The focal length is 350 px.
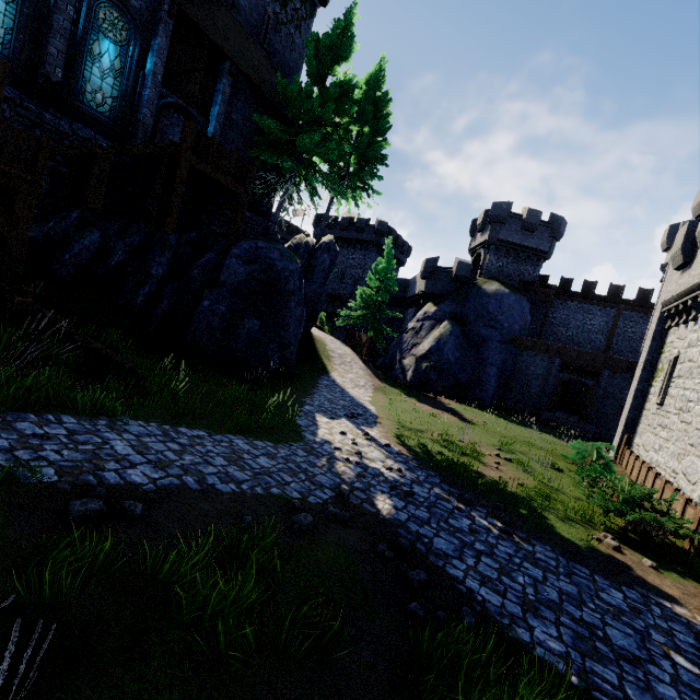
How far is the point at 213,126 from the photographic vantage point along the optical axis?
16.2 meters

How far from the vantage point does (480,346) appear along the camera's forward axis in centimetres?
2783

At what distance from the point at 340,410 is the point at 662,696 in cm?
1121

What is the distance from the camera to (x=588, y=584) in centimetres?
653

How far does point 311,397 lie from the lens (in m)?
15.6

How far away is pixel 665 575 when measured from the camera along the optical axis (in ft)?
25.0

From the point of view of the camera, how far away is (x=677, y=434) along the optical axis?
12680mm

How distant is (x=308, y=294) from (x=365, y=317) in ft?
35.5

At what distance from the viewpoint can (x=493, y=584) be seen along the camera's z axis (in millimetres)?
5805

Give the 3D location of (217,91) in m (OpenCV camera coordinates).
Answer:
(-6.14, -11.95, 16.17)

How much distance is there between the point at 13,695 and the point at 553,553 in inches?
332

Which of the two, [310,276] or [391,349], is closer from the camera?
[310,276]

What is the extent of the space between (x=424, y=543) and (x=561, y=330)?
3186cm

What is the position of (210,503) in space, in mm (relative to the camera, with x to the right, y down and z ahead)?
(-2048, 2257, 5141)

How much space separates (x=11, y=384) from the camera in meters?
5.73

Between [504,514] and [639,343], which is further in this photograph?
[639,343]

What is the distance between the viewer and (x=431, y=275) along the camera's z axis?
3356 cm

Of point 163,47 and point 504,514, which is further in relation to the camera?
point 163,47

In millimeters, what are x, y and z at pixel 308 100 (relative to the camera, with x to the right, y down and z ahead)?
(-1865, -11364, 15914)

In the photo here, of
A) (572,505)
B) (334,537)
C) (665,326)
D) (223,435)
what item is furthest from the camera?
(665,326)

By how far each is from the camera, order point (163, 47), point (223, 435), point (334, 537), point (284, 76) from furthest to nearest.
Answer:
point (284, 76)
point (163, 47)
point (223, 435)
point (334, 537)

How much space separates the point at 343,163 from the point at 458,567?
878 inches

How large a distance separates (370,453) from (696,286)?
14.3 metres
